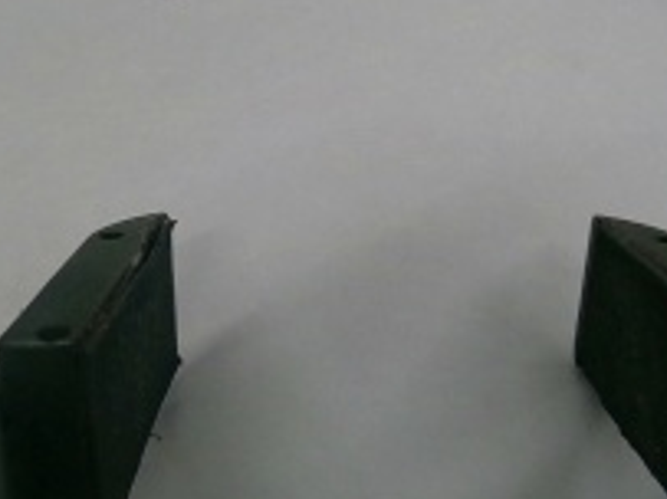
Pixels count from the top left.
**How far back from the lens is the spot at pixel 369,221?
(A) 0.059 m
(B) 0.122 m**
B

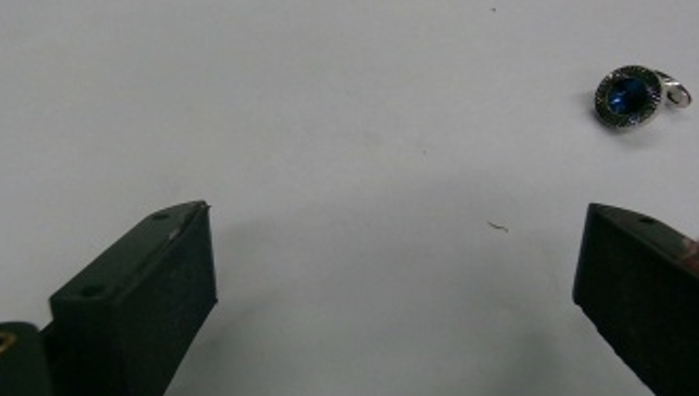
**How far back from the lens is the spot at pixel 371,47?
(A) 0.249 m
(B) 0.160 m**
B

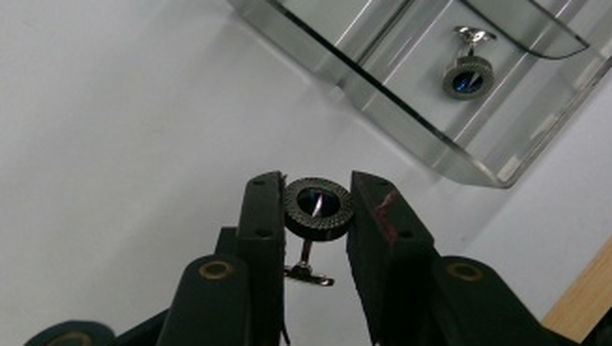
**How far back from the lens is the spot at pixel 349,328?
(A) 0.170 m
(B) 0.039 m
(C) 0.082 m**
A

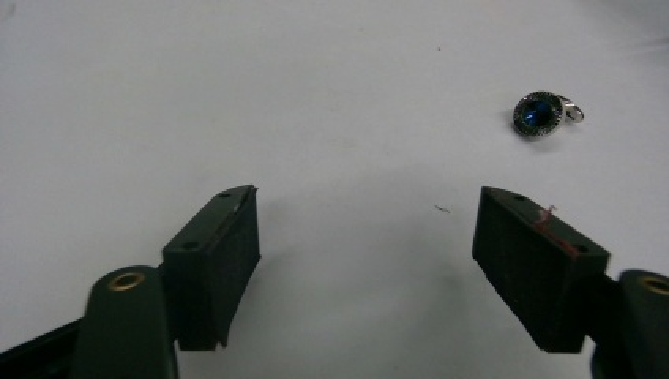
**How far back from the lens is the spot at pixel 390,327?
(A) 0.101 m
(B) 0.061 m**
A

